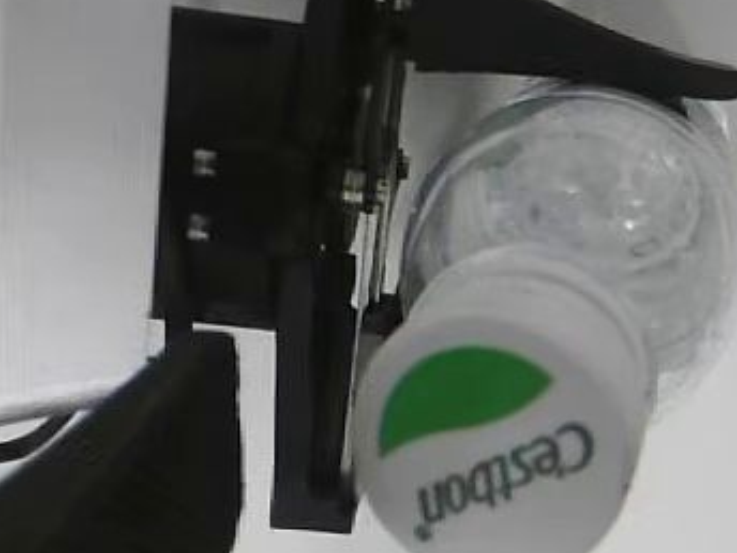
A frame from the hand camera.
(1) From the gripper's fingertips, is the white cap near (506, 397) farther than 8 millimeters away in a straight line? Return a boolean.
Solution: True
(2) Relative to the bottle near (525, 279), how far left/right, up/down and forward/back is the white cap near (506, 397), using the camera's directions?
Solution: Left 2 millimeters / down 11 millimeters / back 9 millimeters
